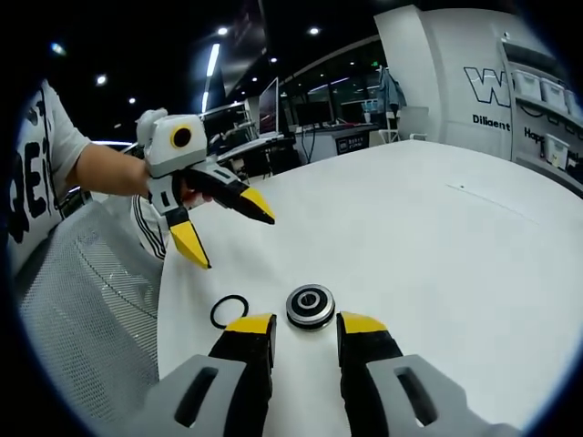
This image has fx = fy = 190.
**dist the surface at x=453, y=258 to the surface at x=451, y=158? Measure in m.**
Estimated: 0.551 meters.

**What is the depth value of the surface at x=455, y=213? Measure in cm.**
Around 23.9 centimeters.

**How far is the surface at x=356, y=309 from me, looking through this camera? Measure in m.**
Looks like 0.156 meters.

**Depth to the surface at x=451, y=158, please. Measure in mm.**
About 495 millimeters from the camera.

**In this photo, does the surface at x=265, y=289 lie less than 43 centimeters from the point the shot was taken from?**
yes

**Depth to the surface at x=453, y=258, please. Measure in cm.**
It's about 16.9 centimeters away.

